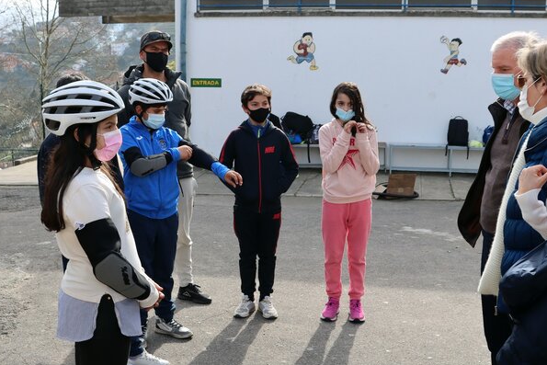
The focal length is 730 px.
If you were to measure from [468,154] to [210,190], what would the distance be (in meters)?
5.37

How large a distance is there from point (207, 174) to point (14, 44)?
30880 millimetres

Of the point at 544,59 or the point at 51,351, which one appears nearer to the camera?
the point at 544,59

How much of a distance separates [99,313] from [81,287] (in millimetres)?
148

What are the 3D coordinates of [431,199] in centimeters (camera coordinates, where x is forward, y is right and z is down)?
(1253, 268, 29)

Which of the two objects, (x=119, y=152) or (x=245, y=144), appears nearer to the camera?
(x=119, y=152)

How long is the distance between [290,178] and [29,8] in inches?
1498

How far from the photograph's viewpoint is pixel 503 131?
4.20 meters

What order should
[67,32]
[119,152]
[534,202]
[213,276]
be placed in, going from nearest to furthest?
[534,202]
[119,152]
[213,276]
[67,32]

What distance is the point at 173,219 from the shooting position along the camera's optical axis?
224 inches

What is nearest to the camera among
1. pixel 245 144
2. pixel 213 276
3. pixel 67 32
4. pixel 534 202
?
pixel 534 202

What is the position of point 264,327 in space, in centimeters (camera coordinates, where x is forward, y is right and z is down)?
(616, -8, 123)

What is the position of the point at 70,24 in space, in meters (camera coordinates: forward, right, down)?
(43.24, -11.90, -9.24)

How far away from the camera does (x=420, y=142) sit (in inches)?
592

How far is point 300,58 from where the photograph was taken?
1515 cm

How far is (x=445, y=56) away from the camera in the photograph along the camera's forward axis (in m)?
14.8

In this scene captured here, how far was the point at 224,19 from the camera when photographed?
15.3m

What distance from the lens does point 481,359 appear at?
5445 millimetres

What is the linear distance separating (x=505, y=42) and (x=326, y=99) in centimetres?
1085

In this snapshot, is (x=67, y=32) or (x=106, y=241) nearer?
(x=106, y=241)

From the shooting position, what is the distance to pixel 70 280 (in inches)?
129

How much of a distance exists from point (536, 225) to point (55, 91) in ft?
7.20

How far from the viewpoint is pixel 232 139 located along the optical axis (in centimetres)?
647
